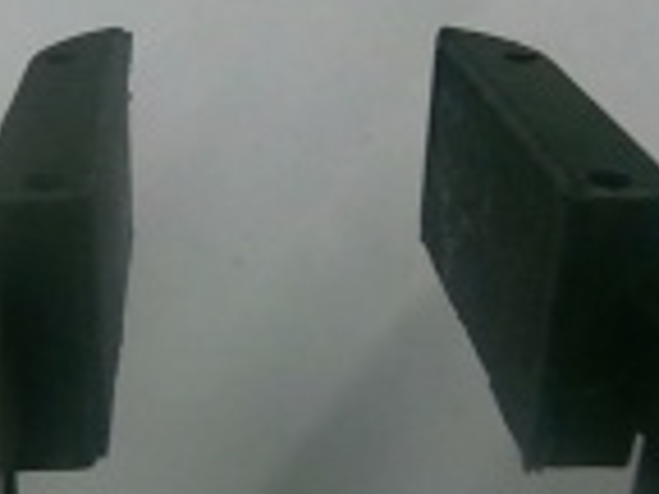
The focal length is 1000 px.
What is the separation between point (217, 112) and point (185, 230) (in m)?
0.022

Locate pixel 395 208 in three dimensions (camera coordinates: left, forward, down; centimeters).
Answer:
(-0.9, 15.0, -0.6)

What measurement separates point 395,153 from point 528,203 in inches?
2.70

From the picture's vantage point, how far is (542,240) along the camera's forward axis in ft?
0.276

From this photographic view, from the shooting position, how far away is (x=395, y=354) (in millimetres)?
140

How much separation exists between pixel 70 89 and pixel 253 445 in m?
0.061

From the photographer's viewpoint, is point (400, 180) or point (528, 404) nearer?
point (528, 404)

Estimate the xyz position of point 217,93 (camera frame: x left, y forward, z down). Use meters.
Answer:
(0.019, 0.162, -0.025)

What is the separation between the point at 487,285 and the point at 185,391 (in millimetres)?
59

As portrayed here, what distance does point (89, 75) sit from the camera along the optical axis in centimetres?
9.8

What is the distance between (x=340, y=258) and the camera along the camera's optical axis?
147 mm

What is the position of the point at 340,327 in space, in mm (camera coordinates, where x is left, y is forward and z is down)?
(-1, 143, 11)

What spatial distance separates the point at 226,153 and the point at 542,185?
81 millimetres

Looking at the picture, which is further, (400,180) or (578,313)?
(400,180)

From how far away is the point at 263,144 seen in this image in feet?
0.513

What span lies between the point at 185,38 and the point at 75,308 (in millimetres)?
96

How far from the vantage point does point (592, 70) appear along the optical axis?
0.157 m

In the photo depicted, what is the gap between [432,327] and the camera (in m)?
0.142

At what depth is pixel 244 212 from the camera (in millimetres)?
152

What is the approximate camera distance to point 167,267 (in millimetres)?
149
